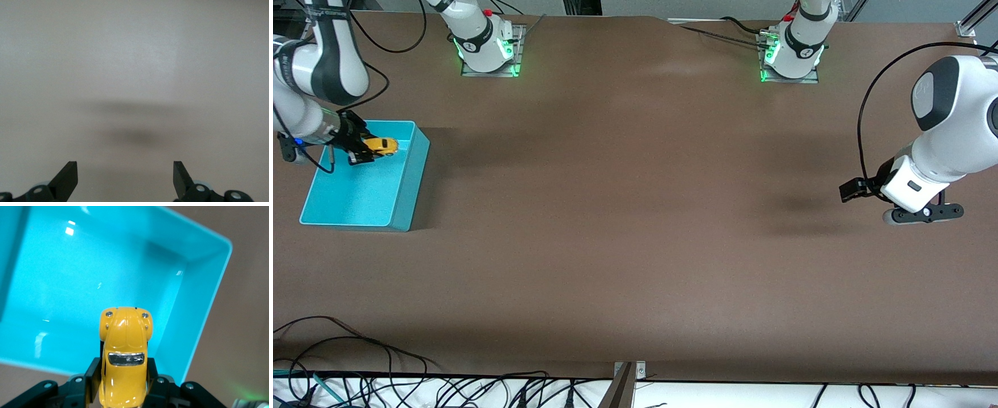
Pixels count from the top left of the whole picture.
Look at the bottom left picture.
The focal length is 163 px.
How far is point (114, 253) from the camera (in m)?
0.294
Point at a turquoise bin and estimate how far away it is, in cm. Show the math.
Position in the image: (197, 311)
Edge pixels: (11, 280), (213, 300)
Span in pixels = √((213 - 11)² + (300 - 280)²) = 203 px
Actual span ≈ 32.2 cm
Depth = focal length × actual span / span in pixels = 163 × 32.2 / 203 = 25.9 cm
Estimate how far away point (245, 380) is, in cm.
40.0
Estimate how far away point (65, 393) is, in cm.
10.5
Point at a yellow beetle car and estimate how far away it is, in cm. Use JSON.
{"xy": [125, 353], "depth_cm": 13.3}
